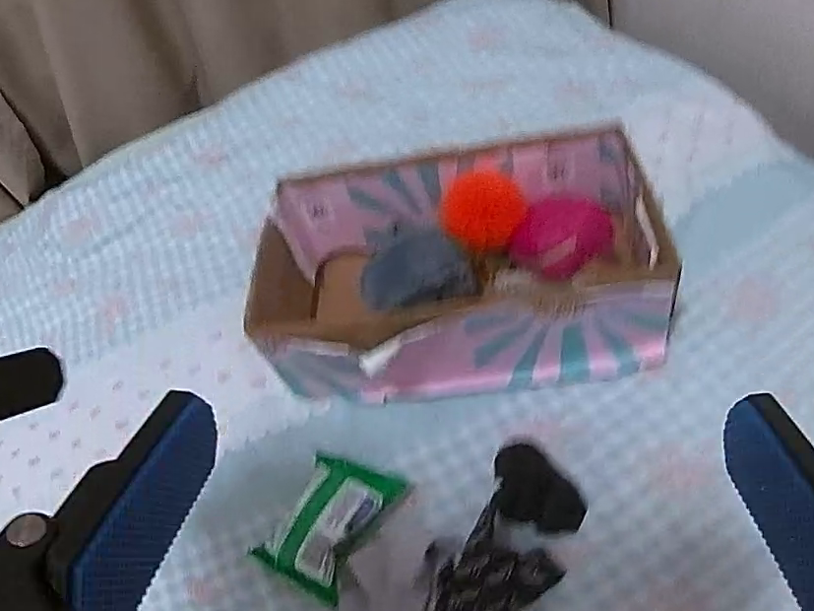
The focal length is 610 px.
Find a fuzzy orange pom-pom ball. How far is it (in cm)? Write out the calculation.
Location: (482, 204)
Endpoints: (462, 244), (503, 171)
Span in pixels = √((503 − 462)² + (244 − 171)²) = 84 px
Real span ≈ 7.0 cm
Distance from the camera = focal length × real span / span in pixels = 610 × 7.0 / 84 = 50.8 cm
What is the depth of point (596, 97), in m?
0.697
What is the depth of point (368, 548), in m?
0.364
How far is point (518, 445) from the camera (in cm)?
38.2
